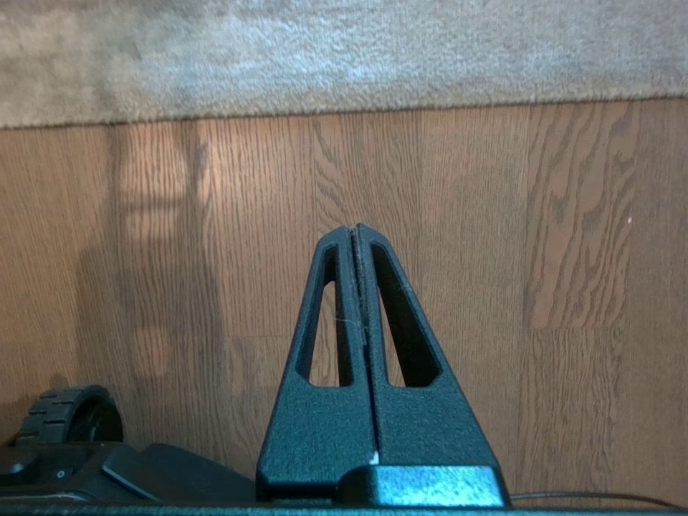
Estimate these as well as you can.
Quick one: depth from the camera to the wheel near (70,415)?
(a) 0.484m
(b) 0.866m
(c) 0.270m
(a)

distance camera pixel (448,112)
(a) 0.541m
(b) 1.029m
(a)

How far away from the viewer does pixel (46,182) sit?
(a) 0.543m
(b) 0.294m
(a)

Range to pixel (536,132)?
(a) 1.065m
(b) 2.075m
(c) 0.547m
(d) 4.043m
(c)

